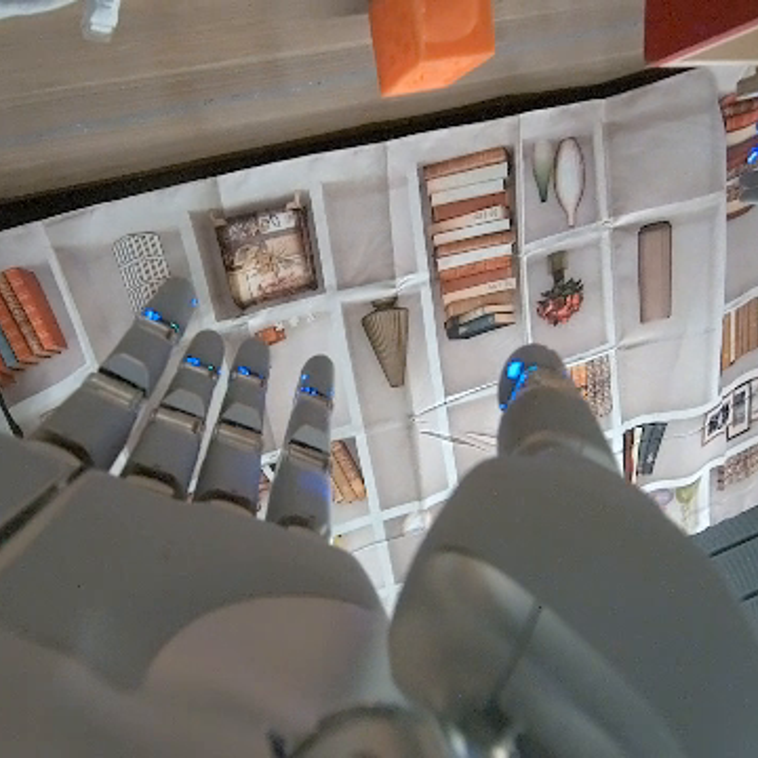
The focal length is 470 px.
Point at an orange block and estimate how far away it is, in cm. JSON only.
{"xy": [432, 34], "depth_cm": 27.3}
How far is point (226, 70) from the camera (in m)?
0.365
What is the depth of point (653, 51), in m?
0.226
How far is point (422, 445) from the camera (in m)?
0.790
